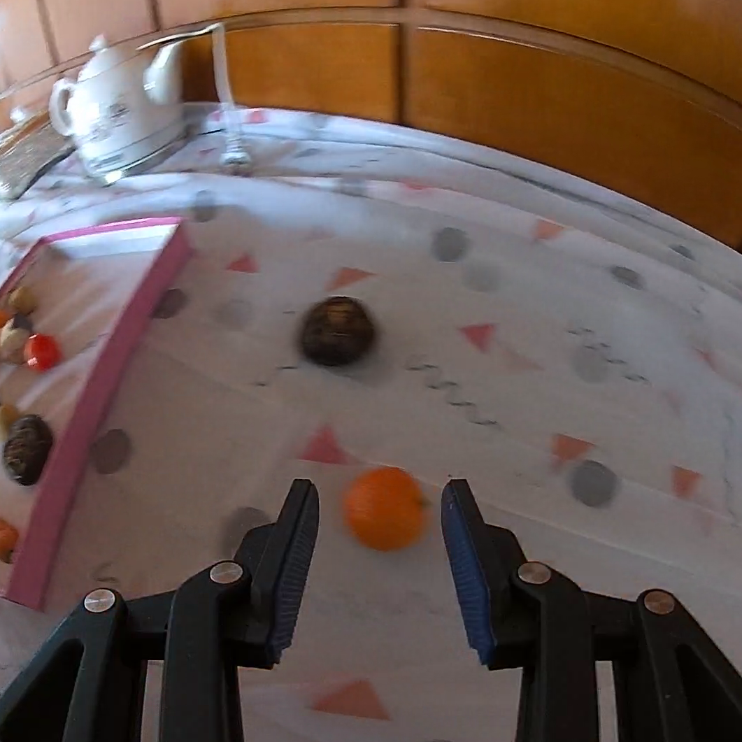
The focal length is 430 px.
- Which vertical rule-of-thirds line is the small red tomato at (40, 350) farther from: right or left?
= right
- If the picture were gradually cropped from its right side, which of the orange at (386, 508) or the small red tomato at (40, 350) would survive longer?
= the small red tomato
